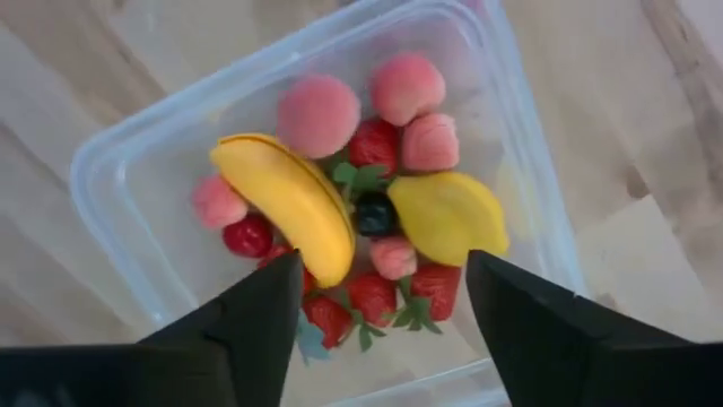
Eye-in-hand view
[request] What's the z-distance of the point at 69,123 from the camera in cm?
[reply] Around 20.1 cm.
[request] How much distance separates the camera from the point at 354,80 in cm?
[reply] Around 18.4 cm.
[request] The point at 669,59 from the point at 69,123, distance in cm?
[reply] Around 31.0 cm.
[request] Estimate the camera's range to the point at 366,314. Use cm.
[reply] Around 19.1 cm.
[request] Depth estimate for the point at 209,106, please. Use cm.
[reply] Around 19.3 cm.
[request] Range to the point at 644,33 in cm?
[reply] Around 17.1 cm.
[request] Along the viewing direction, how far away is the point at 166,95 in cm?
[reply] Around 19.3 cm.
